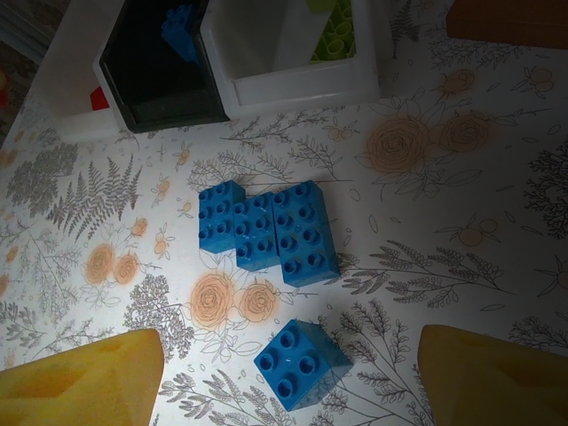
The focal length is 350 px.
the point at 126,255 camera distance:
32 centimetres
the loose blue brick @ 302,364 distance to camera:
17 centimetres
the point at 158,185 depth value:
33 centimetres
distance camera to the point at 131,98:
33 centimetres
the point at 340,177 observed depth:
24 centimetres
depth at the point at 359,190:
23 centimetres
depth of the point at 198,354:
25 centimetres
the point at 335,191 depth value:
24 centimetres
